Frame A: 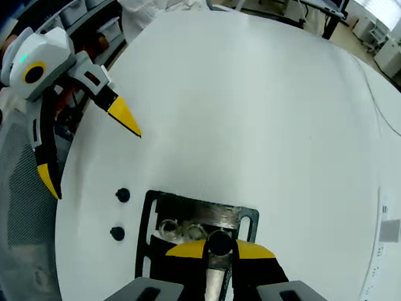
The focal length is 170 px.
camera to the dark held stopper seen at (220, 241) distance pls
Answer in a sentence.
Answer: The dark held stopper seen at (220, 241) appears at a camera distance of 11 centimeters.
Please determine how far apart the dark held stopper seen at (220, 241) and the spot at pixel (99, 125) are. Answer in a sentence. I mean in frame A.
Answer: The segment joining the dark held stopper seen at (220, 241) and the spot at pixel (99, 125) has a length of 25 centimeters.
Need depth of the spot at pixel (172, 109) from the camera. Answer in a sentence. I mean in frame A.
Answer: The camera is separated from the spot at pixel (172, 109) by 23 centimeters.
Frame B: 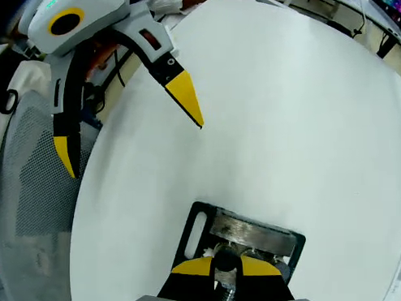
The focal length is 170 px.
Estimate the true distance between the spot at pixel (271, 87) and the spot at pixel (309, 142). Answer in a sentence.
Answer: The 3D distance between the spot at pixel (271, 87) and the spot at pixel (309, 142) comes to 10 centimeters.
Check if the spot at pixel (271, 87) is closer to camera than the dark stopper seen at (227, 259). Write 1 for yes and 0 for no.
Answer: 0
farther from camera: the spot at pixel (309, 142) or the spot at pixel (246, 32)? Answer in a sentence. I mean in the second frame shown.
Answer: Measured from the camera, the farther of the spot at pixel (309, 142) and the spot at pixel (246, 32) is the spot at pixel (246, 32).
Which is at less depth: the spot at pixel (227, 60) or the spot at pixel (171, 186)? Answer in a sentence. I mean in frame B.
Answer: Of the spot at pixel (171, 186) and the spot at pixel (227, 60), the one nearer the lens is the spot at pixel (171, 186).
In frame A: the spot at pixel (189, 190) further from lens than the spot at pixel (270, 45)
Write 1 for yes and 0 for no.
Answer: 0
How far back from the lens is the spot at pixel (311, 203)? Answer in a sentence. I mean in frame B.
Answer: The range from the camera to the spot at pixel (311, 203) is 16 centimeters.
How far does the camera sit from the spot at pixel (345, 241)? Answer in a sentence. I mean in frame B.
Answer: The spot at pixel (345, 241) appears at a camera distance of 14 centimeters.
